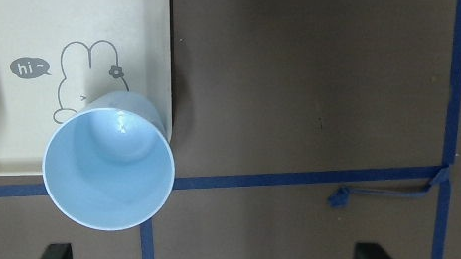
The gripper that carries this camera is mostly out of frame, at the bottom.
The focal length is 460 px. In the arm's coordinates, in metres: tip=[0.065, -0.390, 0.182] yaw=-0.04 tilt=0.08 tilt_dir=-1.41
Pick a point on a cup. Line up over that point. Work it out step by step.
Cup: at (109, 162)
Going straight down, the gripper lands at: (195, 115)
Gap right in the picture ≈ -0.065 m
Gap up in the picture ≈ -0.033 m
Picture right, in the arm's axes = (cos(yaw), sin(yaw)) = (cos(-0.04), sin(-0.04)) = (0.999, -0.040)
Picture up, in the arm's axes = (-sin(yaw), cos(yaw)) = (0.040, 0.999)
Move = gap right * picture right + gap up * picture up = -0.065 * (0.999, -0.040) + (-0.033) * (0.040, 0.999) = (-0.066, -0.030) m
New position = tip + move = (0.065, -0.390) + (-0.066, -0.030) = (-0.001, -0.420) m
Distance to move = sqrt((-0.066)^2 + (-0.030)^2) = 0.072 m
Already lined up (within 0.02 m)? 0.072 >= 0.02, so no
